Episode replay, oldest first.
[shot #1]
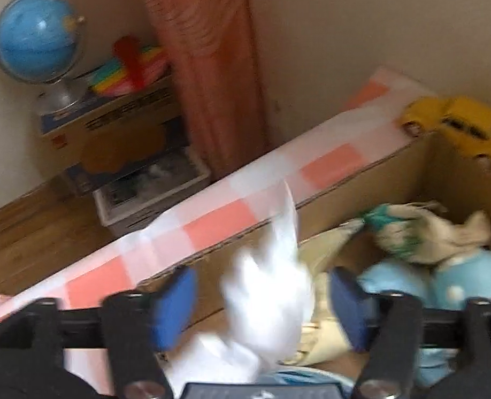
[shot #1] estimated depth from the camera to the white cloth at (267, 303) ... 5.1 in
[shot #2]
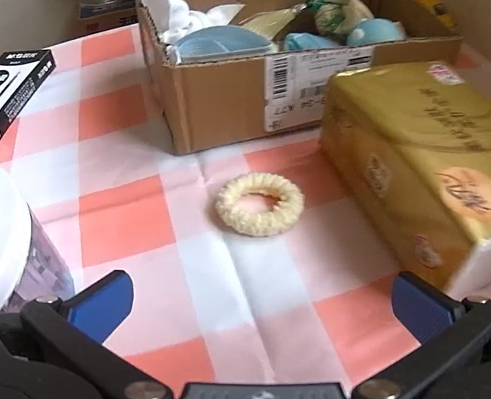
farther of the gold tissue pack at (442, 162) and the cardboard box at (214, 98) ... The cardboard box
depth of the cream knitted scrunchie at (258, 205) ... 9.0 in
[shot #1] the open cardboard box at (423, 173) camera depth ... 10.8 in
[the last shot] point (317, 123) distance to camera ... 10.7 in
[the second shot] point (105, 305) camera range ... 4.6 in
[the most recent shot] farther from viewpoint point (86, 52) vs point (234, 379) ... Point (86, 52)
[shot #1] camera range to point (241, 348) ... 5.1 in
